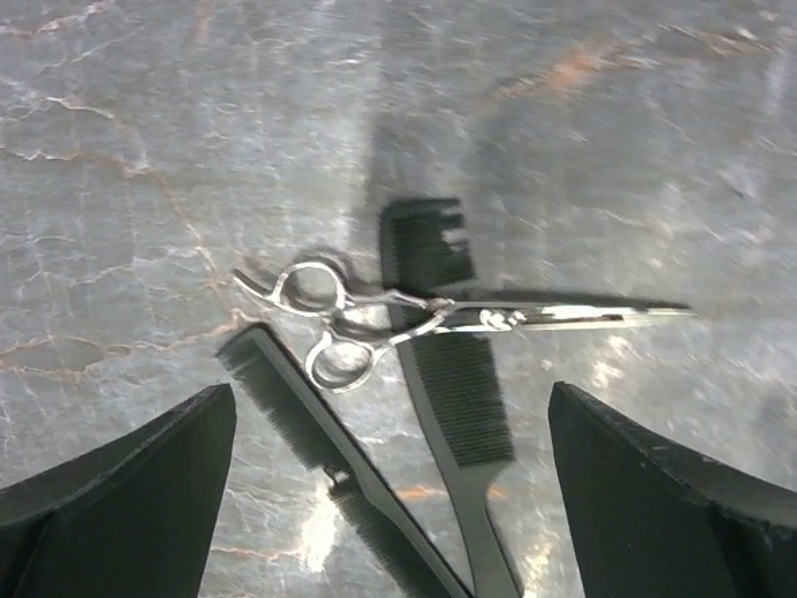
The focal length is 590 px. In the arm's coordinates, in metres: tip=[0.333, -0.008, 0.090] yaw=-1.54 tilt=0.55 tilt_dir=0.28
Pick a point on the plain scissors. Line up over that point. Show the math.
Plain scissors: at (502, 315)
Spot straight below the gripper: (424, 305)
Gap right in the image ≈ 0.029 m
Gap up in the image ≈ -0.003 m
Image right, in the arm's axes = (cos(yaw), sin(yaw)) = (cos(-1.54), sin(-1.54)) = (0.031, -1.000)
Image up, in the arm's axes = (-sin(yaw), cos(yaw)) = (1.000, 0.031)
Move = gap right * image right + gap up * image up = 0.029 * (0.031, -1.000) + (-0.003) * (1.000, 0.031) = (-0.002, -0.029) m
Target = tip + move = (0.333, -0.008) + (-0.002, -0.029) = (0.331, -0.037) m
Distance to move = sqrt((-0.002)^2 + (-0.029)^2) = 0.029 m
Already lined up (within 0.02 m)? 0.029 >= 0.02, so no
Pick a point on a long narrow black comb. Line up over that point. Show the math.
Long narrow black comb: at (261, 364)
Spot straight below the gripper: (424, 305)
Gap right in the image ≈ -0.068 m
Gap up in the image ≈ -0.028 m
Image right, in the arm's axes = (cos(yaw), sin(yaw)) = (cos(-1.54), sin(-1.54)) = (0.031, -1.000)
Image up, in the arm's axes = (-sin(yaw), cos(yaw)) = (1.000, 0.031)
Move = gap right * image right + gap up * image up = -0.068 * (0.031, -1.000) + (-0.028) * (1.000, 0.031) = (-0.030, 0.067) m
Target = tip + move = (0.333, -0.008) + (-0.030, 0.067) = (0.303, 0.059) m
Distance to move = sqrt((-0.030)^2 + 0.067^2) = 0.073 m
Already lined up (within 0.02 m)? 0.073 >= 0.02, so no
